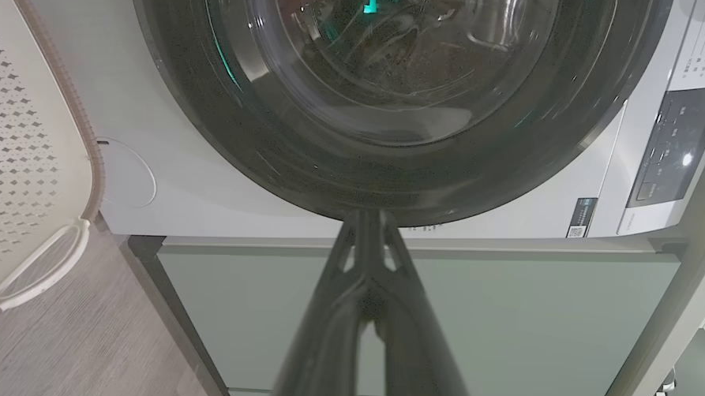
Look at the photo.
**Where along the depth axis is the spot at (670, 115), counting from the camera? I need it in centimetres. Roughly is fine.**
39cm or so.

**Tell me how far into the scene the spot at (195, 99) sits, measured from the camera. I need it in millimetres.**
Around 411mm.

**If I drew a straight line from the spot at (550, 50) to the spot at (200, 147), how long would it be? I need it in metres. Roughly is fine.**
Approximately 0.41m.

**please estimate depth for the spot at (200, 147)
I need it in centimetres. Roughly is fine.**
The depth is 49cm.

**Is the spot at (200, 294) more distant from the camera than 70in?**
no

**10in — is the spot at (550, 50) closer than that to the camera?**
no

